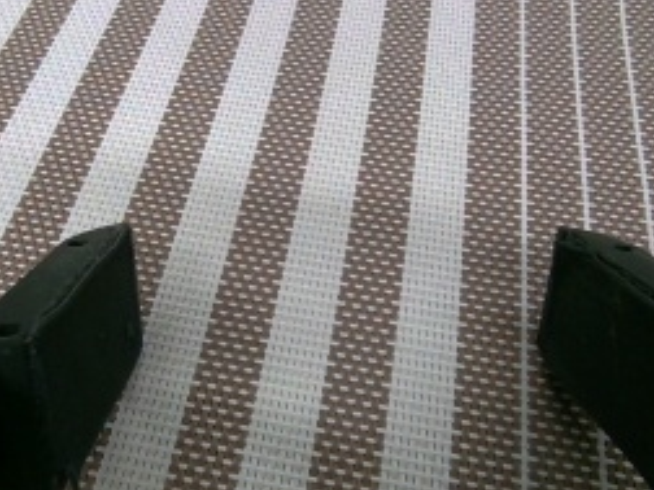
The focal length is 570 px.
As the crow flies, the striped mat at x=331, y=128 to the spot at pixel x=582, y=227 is 2 inches.
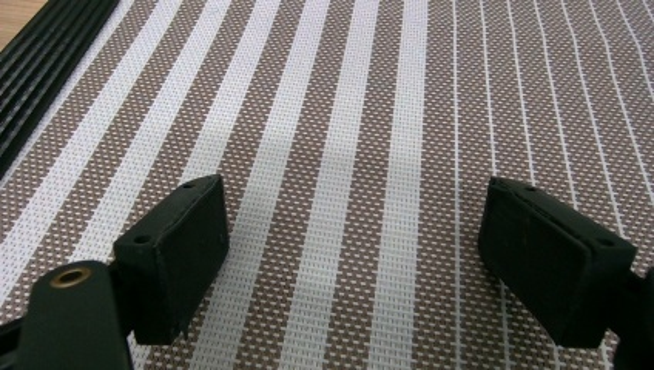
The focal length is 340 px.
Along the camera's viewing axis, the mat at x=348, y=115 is 5 inches out.
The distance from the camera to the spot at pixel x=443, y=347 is 4 inches.
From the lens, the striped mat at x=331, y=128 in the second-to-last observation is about 5 inches away.
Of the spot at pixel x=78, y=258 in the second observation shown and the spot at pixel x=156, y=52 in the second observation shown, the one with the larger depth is the spot at pixel x=156, y=52 in the second observation shown.
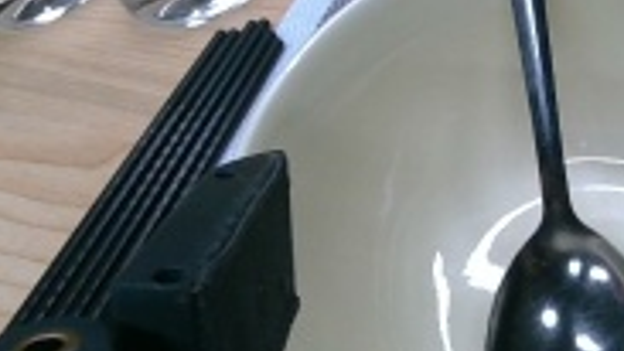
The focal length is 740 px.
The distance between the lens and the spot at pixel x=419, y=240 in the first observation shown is 5 inches.
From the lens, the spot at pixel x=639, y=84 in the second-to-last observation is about 5 inches away.
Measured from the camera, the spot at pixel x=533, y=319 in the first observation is 4 inches away.
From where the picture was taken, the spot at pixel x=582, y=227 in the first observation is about 4 inches away.
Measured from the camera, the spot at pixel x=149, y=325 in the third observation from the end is 4 inches away.
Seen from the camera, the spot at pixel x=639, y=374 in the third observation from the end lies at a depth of 3 inches.
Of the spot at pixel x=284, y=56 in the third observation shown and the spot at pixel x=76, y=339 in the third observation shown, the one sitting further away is the spot at pixel x=284, y=56 in the third observation shown.
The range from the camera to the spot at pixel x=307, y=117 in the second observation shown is 5 inches.
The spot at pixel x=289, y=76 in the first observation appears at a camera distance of 5 inches.
